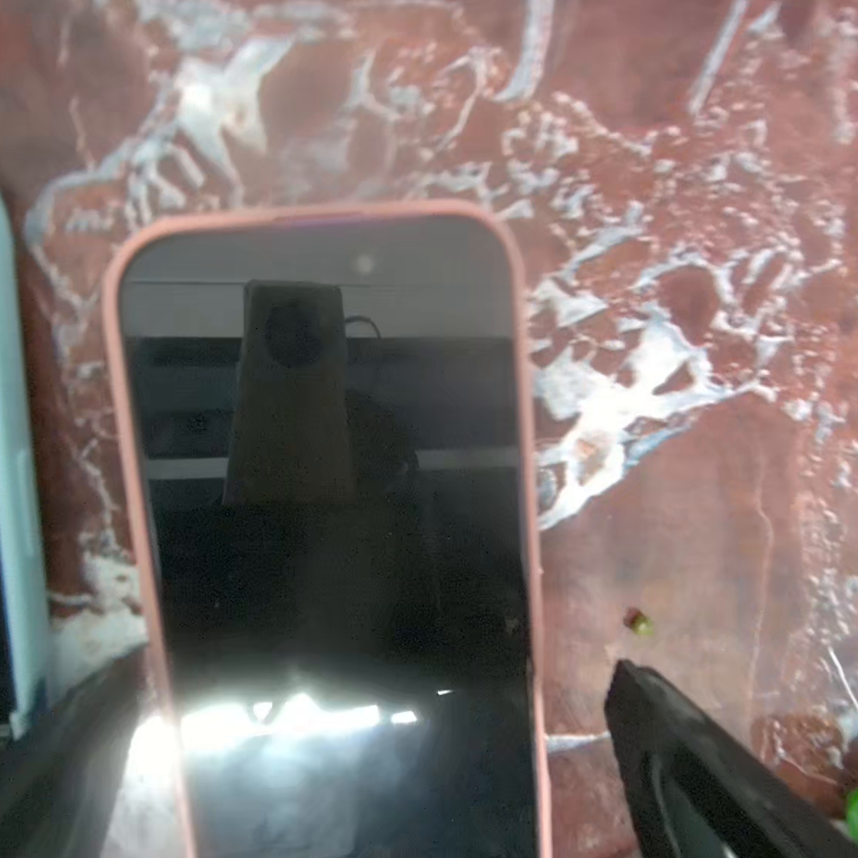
[request] Please estimate how far the glossy pink-cased phone near (255, 219) lies ahead of the gripper tips along its pointing axis. [centimeters] Round it.
[reply] That'd be 4 centimetres.
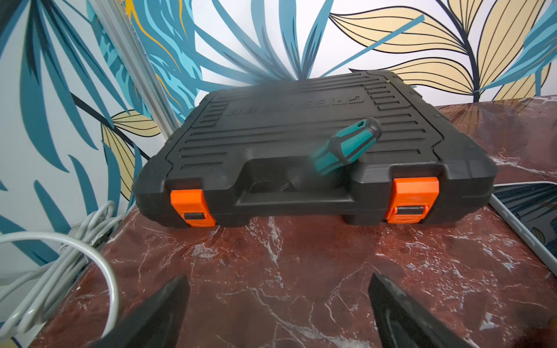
[request] Please estimate how far the black plastic tool case near (252, 131) lies ahead of the gripper tips along its pointing axis. [centimeters] Round it.
[reply] That'd be 19 centimetres.
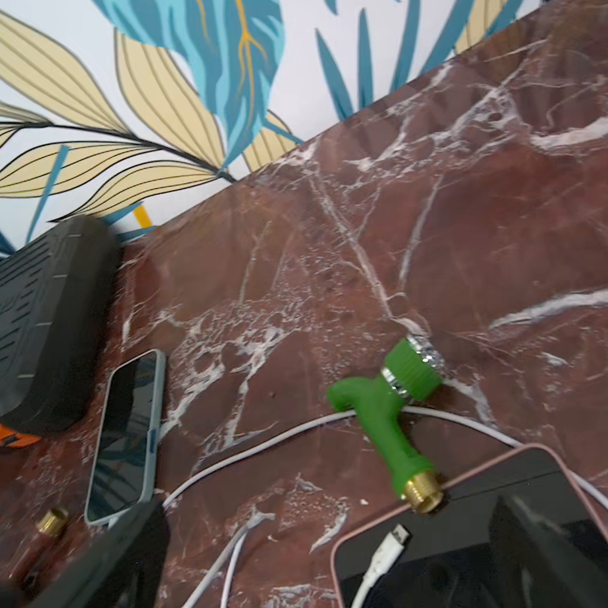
[request] Please estimate how far the phone near (123, 471) lies ahead of the gripper tips along its pointing axis. [centimeters] Round it.
[reply] That'd be 20 centimetres.
